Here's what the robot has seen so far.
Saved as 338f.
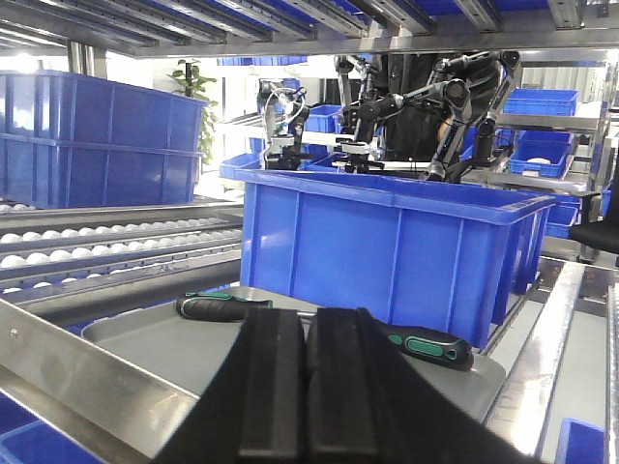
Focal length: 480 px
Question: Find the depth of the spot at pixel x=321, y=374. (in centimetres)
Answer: 8.8 centimeters

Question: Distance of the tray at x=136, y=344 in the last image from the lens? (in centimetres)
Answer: 47.2 centimeters

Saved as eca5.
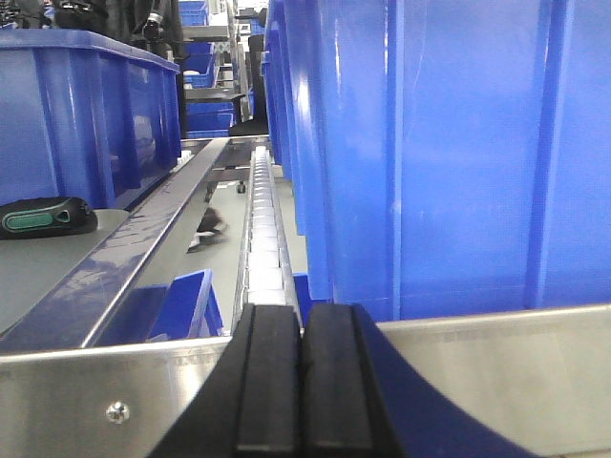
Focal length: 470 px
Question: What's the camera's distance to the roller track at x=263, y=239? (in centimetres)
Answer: 39.3 centimeters

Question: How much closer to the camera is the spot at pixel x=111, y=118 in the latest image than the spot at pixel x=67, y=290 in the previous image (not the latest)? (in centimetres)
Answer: 10.7 centimeters

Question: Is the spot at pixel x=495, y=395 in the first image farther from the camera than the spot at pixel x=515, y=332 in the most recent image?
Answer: yes

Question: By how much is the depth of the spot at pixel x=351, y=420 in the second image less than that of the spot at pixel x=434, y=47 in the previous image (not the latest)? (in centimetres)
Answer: 100.3 centimeters

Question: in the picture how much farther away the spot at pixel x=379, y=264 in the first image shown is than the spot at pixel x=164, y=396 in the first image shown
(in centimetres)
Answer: 19.8 centimeters

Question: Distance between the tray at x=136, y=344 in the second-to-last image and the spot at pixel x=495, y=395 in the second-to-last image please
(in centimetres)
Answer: 34.0 centimeters

